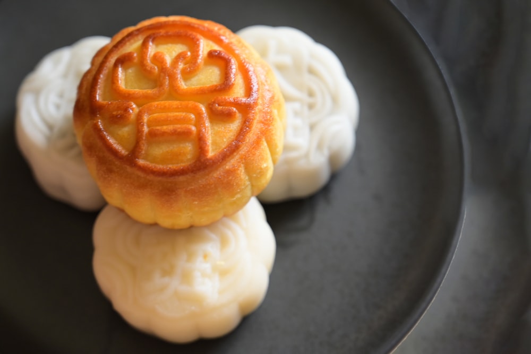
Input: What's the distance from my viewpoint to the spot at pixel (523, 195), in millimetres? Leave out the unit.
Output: 324
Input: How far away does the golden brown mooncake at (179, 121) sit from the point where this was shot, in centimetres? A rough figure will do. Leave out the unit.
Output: 26
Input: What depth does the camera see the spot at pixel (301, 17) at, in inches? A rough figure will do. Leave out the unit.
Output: 14
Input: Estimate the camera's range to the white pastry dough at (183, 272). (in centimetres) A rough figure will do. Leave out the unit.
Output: 27
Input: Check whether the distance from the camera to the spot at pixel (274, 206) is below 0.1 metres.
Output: No
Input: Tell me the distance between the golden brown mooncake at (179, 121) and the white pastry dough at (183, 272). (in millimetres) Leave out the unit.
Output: 46
